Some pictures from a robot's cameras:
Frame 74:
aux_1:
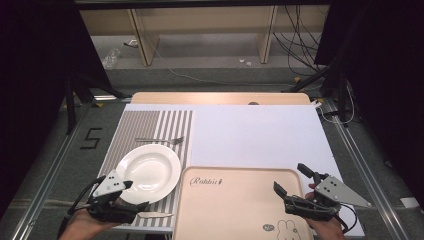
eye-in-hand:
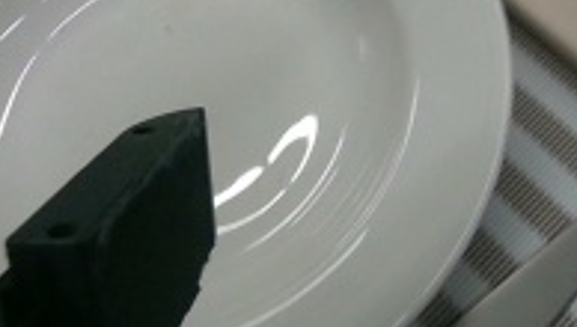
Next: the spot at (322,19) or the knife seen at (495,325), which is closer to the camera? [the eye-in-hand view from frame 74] The knife seen at (495,325) is closest.
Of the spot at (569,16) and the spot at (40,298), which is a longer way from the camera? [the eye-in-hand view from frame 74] I think the spot at (569,16).
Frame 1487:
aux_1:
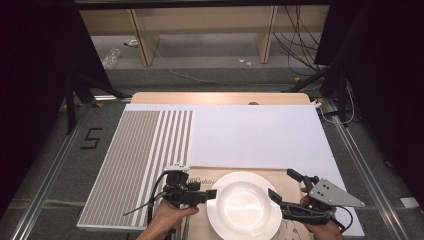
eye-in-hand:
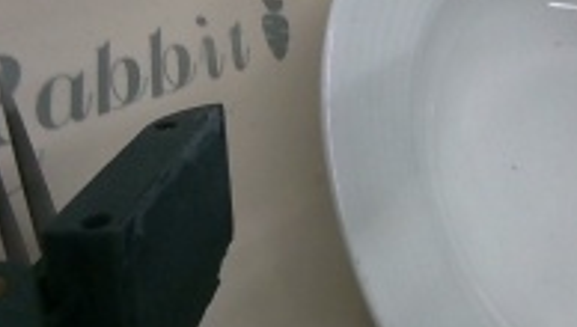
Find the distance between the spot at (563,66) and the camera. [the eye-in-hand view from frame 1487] Somewhere near 9.0 inches.
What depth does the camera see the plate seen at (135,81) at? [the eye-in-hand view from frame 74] The depth is 9.0 inches.
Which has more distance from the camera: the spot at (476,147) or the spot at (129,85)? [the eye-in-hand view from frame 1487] I think the spot at (476,147).
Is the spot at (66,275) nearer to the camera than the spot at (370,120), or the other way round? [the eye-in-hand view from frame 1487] I'd say the spot at (66,275).
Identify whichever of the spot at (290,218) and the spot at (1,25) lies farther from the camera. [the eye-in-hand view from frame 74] The spot at (1,25) is the more distant one.
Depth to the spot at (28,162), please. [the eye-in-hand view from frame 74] About 8.6 inches from the camera.
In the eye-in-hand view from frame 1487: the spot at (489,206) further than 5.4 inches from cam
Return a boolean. True
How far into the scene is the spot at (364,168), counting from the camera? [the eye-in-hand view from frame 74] It's about 7.6 inches away.
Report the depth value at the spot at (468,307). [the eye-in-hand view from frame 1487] Approximately 5.9 inches.
